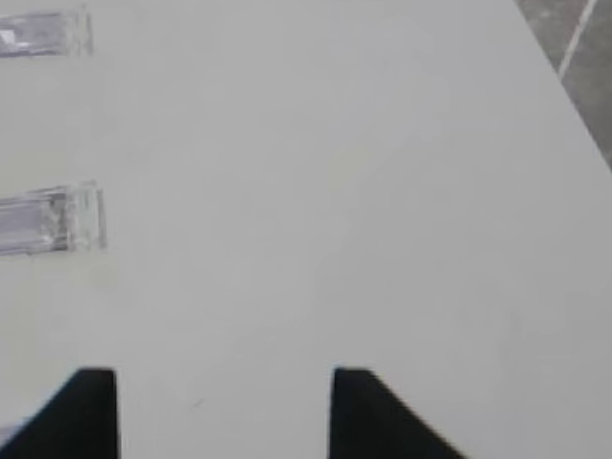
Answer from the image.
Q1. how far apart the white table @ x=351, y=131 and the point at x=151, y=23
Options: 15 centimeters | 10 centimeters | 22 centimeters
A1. 15 centimeters

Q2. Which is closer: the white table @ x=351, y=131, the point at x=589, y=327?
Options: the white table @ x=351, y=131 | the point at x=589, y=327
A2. the point at x=589, y=327

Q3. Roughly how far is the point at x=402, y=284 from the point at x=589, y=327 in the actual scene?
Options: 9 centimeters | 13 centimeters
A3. 9 centimeters

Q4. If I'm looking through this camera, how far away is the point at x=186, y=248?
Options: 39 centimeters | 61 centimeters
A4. 39 centimeters

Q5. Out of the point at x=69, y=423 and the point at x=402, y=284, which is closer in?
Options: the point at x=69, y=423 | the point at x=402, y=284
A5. the point at x=69, y=423

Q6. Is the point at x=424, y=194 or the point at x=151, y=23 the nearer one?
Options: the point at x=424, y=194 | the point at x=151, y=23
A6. the point at x=424, y=194

